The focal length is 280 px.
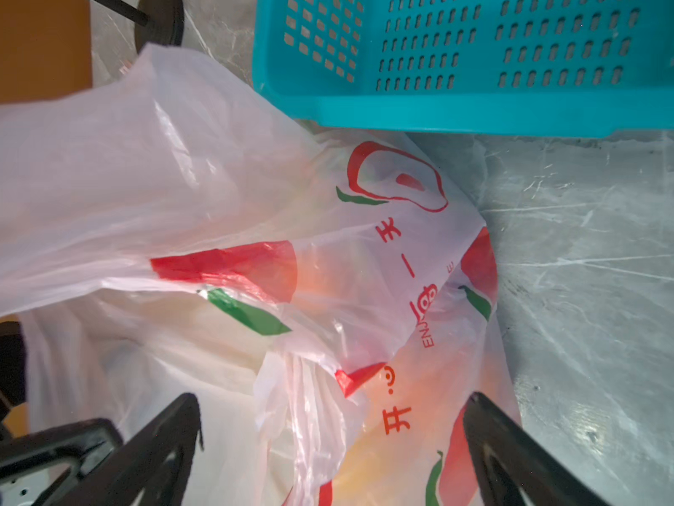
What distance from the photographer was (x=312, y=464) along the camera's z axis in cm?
12.2

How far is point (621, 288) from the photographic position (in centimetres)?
19.0

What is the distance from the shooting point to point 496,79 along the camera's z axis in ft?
0.69

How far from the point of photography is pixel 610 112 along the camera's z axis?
0.353ft

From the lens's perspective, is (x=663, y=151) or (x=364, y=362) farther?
(x=663, y=151)

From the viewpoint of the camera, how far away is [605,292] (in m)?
0.19

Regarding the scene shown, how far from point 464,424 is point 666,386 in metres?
0.19

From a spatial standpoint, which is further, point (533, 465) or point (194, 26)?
point (194, 26)

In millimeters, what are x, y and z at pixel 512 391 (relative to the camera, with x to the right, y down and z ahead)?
(126, 93, 210)

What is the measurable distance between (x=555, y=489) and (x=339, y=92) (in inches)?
10.08

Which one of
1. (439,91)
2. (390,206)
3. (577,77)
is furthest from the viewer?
(439,91)

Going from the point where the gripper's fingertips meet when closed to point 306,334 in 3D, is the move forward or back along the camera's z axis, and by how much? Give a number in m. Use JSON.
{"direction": "forward", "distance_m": 0.018}

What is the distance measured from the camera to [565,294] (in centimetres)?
20.5

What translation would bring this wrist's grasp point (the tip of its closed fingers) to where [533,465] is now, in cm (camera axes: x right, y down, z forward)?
(4.7, -0.3, -3.0)

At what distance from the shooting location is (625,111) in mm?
106

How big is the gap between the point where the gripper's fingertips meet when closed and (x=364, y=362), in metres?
0.03

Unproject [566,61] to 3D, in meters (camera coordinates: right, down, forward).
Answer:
(0.153, -0.119, 0.188)

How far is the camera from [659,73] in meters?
0.16

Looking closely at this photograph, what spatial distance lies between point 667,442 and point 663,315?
76 mm

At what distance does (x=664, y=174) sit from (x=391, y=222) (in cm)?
17.4

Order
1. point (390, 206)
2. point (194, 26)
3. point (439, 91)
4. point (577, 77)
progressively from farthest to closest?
point (194, 26), point (439, 91), point (577, 77), point (390, 206)

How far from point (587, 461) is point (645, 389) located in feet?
0.21

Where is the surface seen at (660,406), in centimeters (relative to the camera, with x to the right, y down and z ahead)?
(20.5, 9.1, 18.7)

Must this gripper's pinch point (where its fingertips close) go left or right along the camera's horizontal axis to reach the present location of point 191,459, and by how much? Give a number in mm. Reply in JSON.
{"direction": "left", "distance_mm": 43}

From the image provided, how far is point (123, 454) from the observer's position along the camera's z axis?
0.223 feet

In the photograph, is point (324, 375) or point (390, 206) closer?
point (324, 375)

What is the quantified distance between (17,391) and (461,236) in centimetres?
27.3
